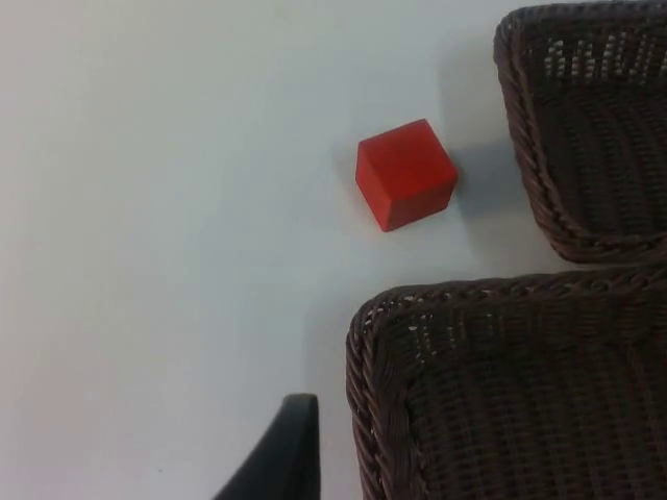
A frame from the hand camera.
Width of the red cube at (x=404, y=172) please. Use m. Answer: 0.066 meters
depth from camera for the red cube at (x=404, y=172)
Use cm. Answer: 40.9 centimeters
